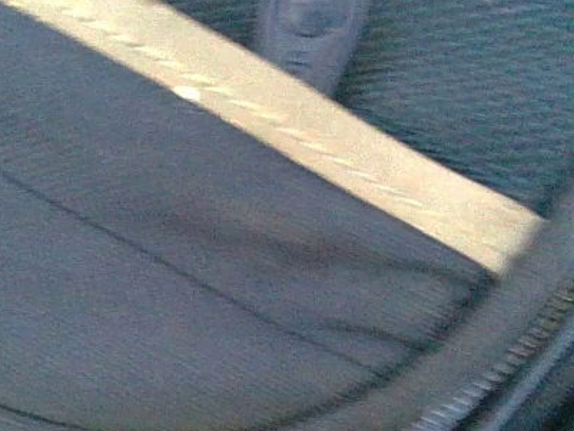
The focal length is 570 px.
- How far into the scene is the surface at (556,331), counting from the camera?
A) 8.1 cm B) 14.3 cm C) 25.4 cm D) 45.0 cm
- A) 8.1 cm
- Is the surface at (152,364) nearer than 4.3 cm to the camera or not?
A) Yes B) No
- B) No
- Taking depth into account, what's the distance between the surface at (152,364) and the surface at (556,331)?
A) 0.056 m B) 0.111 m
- A) 0.056 m
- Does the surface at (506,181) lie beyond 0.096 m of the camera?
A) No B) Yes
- A) No
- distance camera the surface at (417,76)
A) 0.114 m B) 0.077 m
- B) 0.077 m
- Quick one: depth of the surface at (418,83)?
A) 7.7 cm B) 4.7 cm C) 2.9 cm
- A) 7.7 cm
